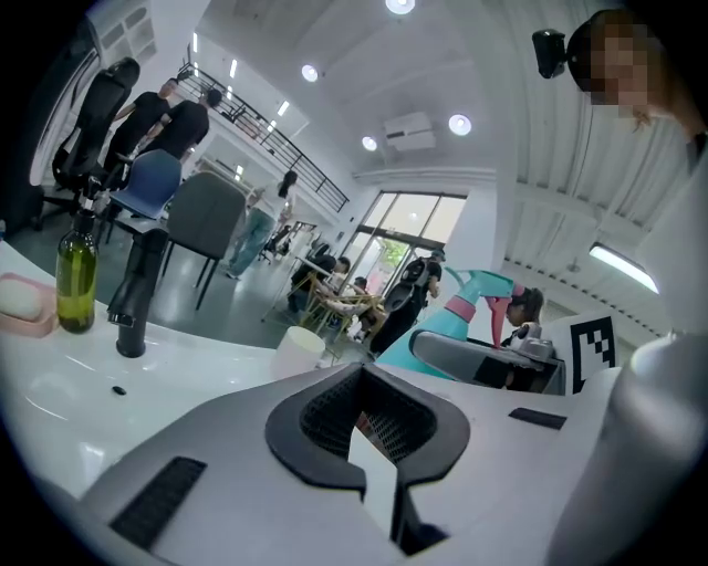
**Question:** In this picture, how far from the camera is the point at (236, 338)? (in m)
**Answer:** It's about 0.939m away.

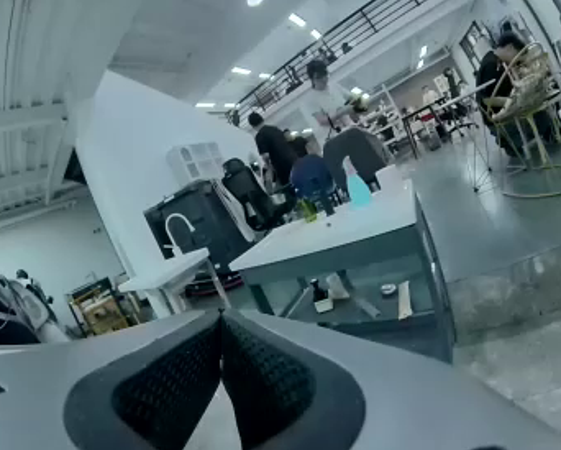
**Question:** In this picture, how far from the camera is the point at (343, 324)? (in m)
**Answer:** It's about 0.937m away.

